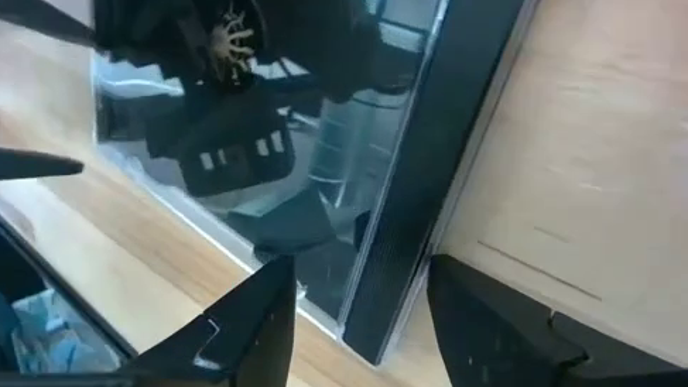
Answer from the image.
> Camera distance of the surface at <322, 102>?
Options: 11.5 centimeters | 22.9 centimeters | 5.8 centimeters | 2.9 centimeters
11.5 centimeters
> How far off is the surface at <140, 225> from whoever took this picture?
Options: 9.0 centimeters | 93.8 centimeters | 19.7 centimeters | 42.9 centimeters
19.7 centimeters
> Please report the distance between the lens and the surface at <452, 126>.
Options: 17.8 centimeters | 9.5 centimeters
9.5 centimeters
> What's the depth to the surface at <420, 74>?
Options: 4.6 centimeters | 9.8 centimeters | 45.3 centimeters | 21.1 centimeters
9.8 centimeters
> does the surface at <562, 96> exceed 5.7 centimeters in distance from the camera
Options: No | Yes
Yes
> Along the viewing direction, how far away is the surface at <524, 213>?
Options: 5.5 centimeters | 9.6 centimeters
9.6 centimeters
> What's the range from the camera to the surface at <637, 10>?
Options: 7.6 centimeters | 3.9 centimeters
7.6 centimeters
